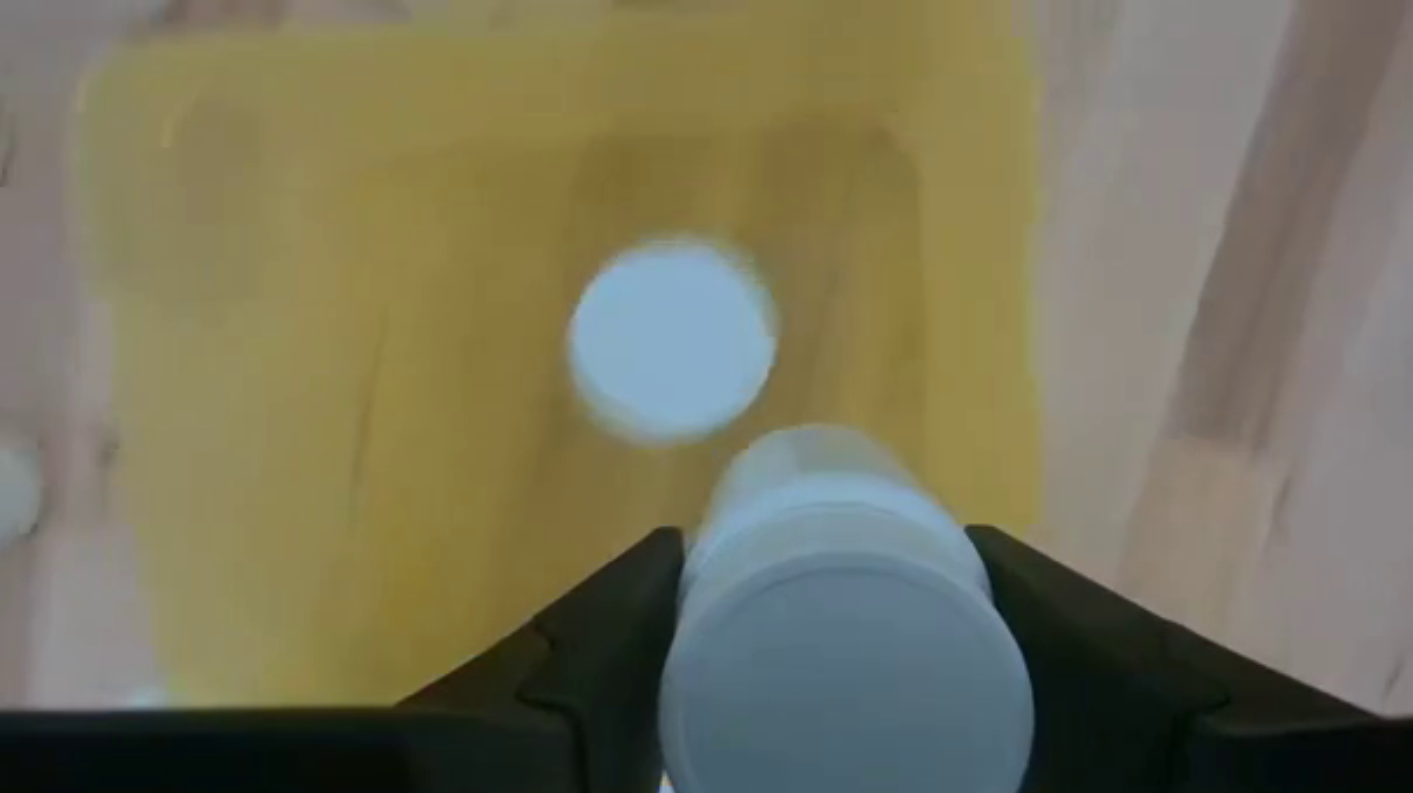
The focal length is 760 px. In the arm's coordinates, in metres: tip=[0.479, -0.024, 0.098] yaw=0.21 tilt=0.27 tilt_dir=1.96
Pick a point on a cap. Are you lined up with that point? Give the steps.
Cap: at (845, 679)
Going straight down, the gripper lands at: (826, 553)
Gap right in the image: about 0.000 m
Gap up in the image: about -0.003 m
Image right, in the arm's axes = (cos(yaw), sin(yaw)) = (cos(0.21), sin(0.21)) = (0.978, 0.208)
Image up, in the arm's axes = (-sin(yaw), cos(yaw)) = (-0.208, 0.978)
Move = gap right * image right + gap up * image up = 0.000 * (0.978, 0.208) + (-0.003) * (-0.208, 0.978) = (0.001, -0.003) m
Target = tip + move = (0.479, -0.024) + (0.001, -0.003) = (0.480, -0.027) m
Distance to move = sqrt(0.001^2 + (-0.003)^2) = 0.003 m
Lined up (within 0.02 m)? 0.003 < 0.02, so yes
